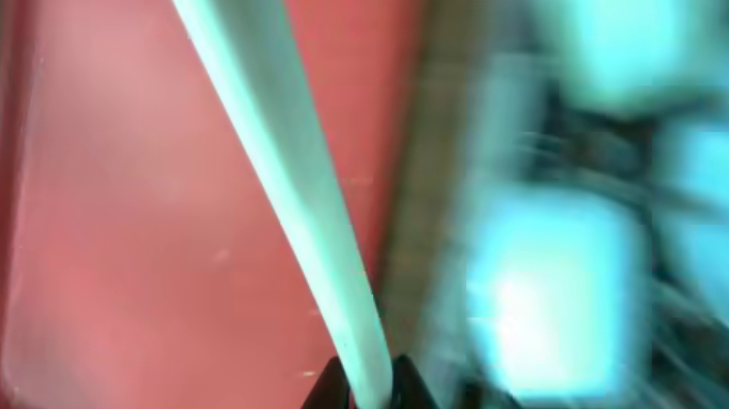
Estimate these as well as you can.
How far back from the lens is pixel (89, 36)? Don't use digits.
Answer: three hundred fifty-eight millimetres
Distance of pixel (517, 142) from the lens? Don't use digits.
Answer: three hundred twenty-one millimetres
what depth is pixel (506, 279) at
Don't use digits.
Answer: two hundred thirty-nine millimetres
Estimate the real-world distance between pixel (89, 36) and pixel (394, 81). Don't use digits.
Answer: two hundred thirty-six millimetres
